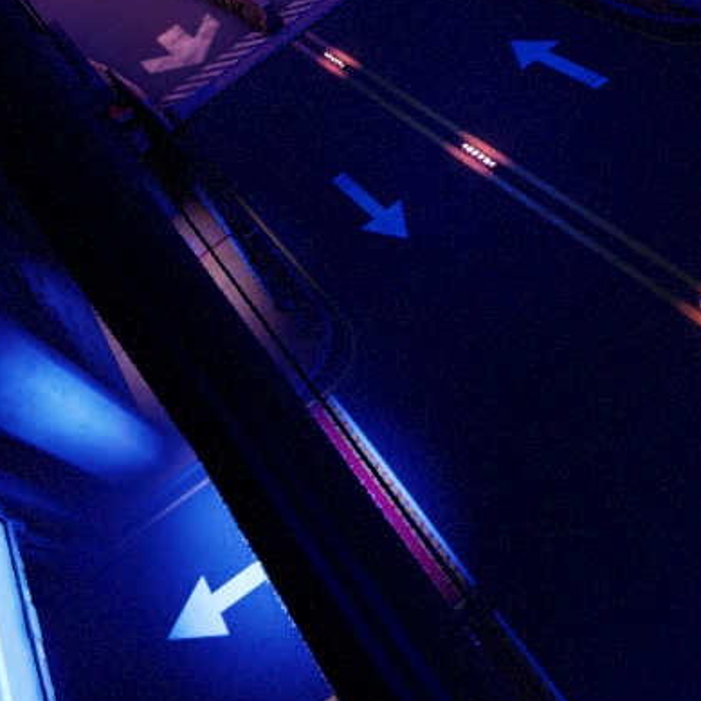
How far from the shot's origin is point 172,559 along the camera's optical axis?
10.6m

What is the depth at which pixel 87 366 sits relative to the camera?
436 inches

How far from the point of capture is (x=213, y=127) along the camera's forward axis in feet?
56.2

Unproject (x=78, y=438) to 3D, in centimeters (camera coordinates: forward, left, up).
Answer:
(953, 473, -154)

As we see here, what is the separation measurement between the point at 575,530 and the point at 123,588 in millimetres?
8103

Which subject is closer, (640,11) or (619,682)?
(619,682)

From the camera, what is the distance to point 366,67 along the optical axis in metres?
16.4

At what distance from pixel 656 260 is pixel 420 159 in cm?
567

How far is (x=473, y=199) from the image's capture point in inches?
512

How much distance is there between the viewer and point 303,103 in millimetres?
16417

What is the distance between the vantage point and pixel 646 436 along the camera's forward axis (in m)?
9.62

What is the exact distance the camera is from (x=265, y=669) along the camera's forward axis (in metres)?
9.23

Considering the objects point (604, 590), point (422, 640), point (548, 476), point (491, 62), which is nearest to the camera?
point (422, 640)

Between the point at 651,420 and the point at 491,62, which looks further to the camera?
the point at 491,62

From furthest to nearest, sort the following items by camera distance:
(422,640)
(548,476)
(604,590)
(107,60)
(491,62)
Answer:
(107,60) → (491,62) → (548,476) → (604,590) → (422,640)

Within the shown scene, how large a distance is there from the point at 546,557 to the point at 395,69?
12926 millimetres

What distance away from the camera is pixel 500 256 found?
39.6 feet

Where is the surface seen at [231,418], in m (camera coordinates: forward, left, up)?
(0.56, 0.12, -0.07)

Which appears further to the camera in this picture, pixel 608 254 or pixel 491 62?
pixel 491 62

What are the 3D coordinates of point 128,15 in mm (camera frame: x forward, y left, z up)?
(22534, 8904, 13322)

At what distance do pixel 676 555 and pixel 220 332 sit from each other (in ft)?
32.3

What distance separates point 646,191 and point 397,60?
7.85 meters

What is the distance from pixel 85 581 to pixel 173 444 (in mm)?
3118
